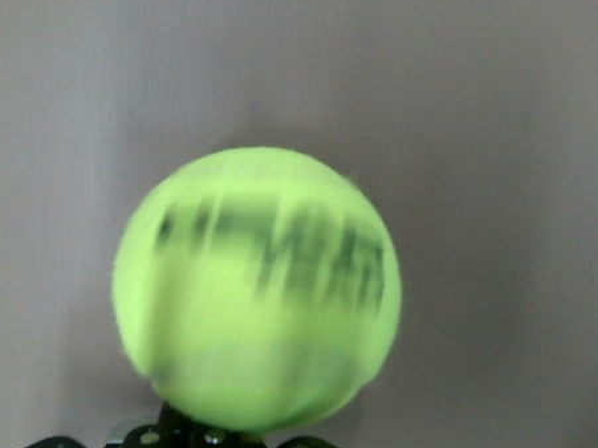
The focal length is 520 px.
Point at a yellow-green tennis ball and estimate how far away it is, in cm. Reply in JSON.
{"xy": [256, 272], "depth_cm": 11.3}
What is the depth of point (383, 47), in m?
0.143
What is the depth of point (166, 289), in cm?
11.6
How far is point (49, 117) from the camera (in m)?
0.147
